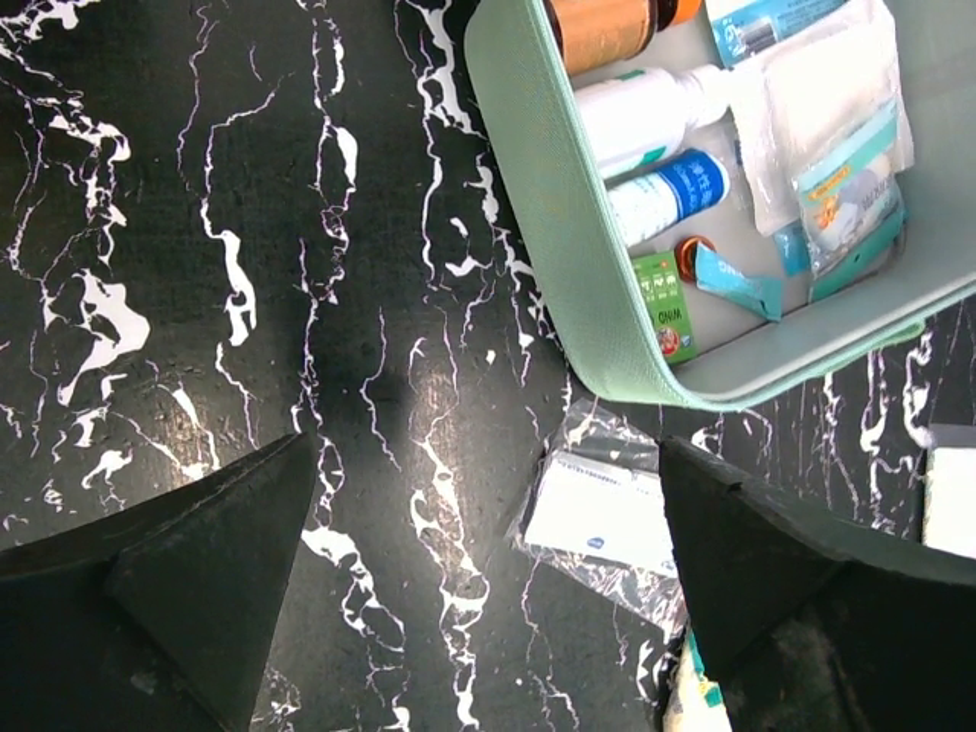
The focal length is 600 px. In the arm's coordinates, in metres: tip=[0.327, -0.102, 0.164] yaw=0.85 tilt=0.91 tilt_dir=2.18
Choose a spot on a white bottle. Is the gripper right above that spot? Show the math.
White bottle: pixel (638, 115)
Spot straight below the gripper: (393, 412)
Error right in the image ≈ 0.104 m
Error up in the image ≈ 0.142 m
Image right, in the arm's axes = (cos(yaw), sin(yaw)) = (cos(0.85), sin(0.85)) = (0.660, 0.751)
Image up, in the arm's axes = (-sin(yaw), cos(yaw)) = (-0.751, 0.660)
Move = error right × image right + error up × image up = 0.104 × (0.660, 0.751) + 0.142 × (-0.751, 0.660) = (-0.038, 0.172) m
Target = tip + move = (0.327, -0.102) + (-0.038, 0.172) = (0.289, 0.070) m
Length of the move = √((-0.038)² + 0.172²) = 0.176 m
Lined up (within 0.02 m)? 0.176 ≥ 0.02, so no
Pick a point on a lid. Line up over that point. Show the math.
Lid: pixel (706, 90)
Spot straight below the gripper: (393, 412)
Error right in the image ≈ 0.145 m
Error up in the image ≈ 0.162 m
Image right, in the arm's axes = (cos(yaw), sin(yaw)) = (cos(0.85), sin(0.85)) = (0.660, 0.751)
Image up, in the arm's axes = (-sin(yaw), cos(yaw)) = (-0.751, 0.660)
Move = error right × image right + error up × image up = 0.145 × (0.660, 0.751) + 0.162 × (-0.751, 0.660) = (-0.026, 0.216) m
Target = tip + move = (0.327, -0.102) + (-0.026, 0.216) = (0.301, 0.114) m
Length of the move = √((-0.026)² + 0.216²) = 0.218 m
Lined up already (within 0.02 m)? 0.218 ≥ 0.02, so no
